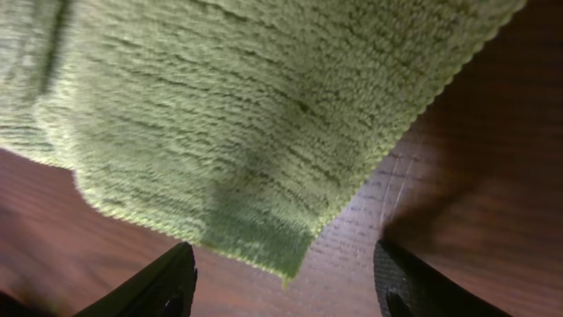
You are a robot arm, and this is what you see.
<question>how far to strafe and how far to raise or lower to aim at the cloth @ [222, 109]
Give it in inches. Use signs: + is left and up.</question>
<answer>[+0.7, +1.9]</answer>
<question>Ignoring left-right and up-down, how far ahead of the fingers along the approach axis is the cloth @ [222, 109] in inches?</question>
<answer>0.4</answer>
